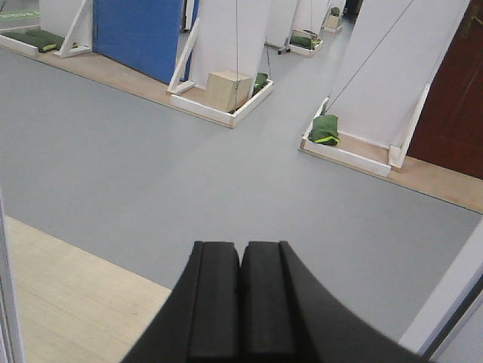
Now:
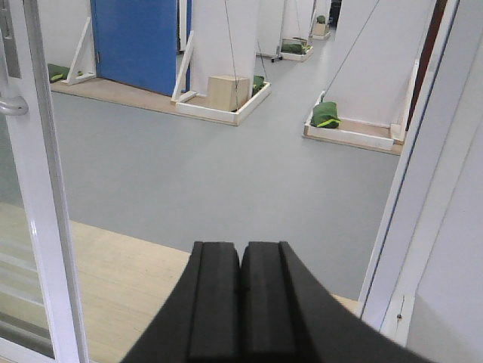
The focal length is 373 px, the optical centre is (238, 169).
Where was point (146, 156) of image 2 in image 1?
[130, 156]
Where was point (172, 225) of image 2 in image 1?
[146, 247]
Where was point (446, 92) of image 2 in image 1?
[479, 324]
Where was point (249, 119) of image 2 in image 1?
[246, 122]
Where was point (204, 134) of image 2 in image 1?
[197, 135]
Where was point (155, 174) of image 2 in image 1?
[138, 179]
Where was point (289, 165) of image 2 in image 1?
[280, 184]
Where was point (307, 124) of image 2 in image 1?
[305, 137]
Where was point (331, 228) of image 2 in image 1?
[313, 267]
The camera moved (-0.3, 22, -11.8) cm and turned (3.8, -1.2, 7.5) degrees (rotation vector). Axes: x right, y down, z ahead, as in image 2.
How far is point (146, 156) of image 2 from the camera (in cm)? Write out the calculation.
Same point in image 1: (130, 156)
Lens distortion: small
Corrected for the turn = (130, 156) rotated by (-3.8, 1.2, -7.5) degrees = (139, 194)
Disparity in y = 194 − 156 = 38 px
Pixels from centre = 194 − 169 = 25 px
Depth = (focal length × move down − pixels from centre × move ahead) / disparity = (373 × 22 − 25 × (-11.8)) / 38 = (8206 − (-295)) / 38 = 8501 / 38 = 223.7 cm
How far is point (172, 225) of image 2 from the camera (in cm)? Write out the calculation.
Same point in image 1: (146, 247)
Lens distortion: small
Corrected for the turn = (146, 247) rotated by (-3.8, 1.2, -7.5) degrees = (165, 284)
Disparity in y = 284 − 225 = 59 px
Pixels from centre = 284 − 169 = 115 px
Depth = (focal length × move down − pixels from centre × move ahead) / disparity = (373 × 22 − 115 × (-11.8)) / 59 = (8206 − (-1357)) / 59 = 9563 / 59 = 162.1 cm
